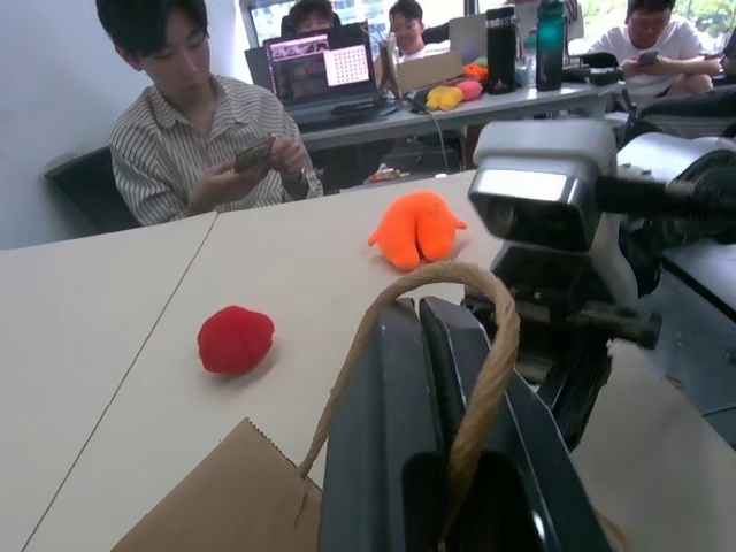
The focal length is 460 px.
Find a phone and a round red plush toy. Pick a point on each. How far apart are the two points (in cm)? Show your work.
Phone: pixel (257, 152), depth ≈ 83.4 cm
Round red plush toy: pixel (236, 336), depth ≈ 37.6 cm
Difference in the image plane ≈ 29.5 cm
Depth difference = 83.4 - 37.6 = 45.8 cm
Straight-line distance = √(difference in the image plane² + depth difference²) = √(29.5² + 45.8²) = 54.5 cm
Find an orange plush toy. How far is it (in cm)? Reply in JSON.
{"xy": [418, 227], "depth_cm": 49.8}
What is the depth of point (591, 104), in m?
1.08
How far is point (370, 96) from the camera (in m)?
1.19
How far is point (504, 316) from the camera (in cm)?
6.7
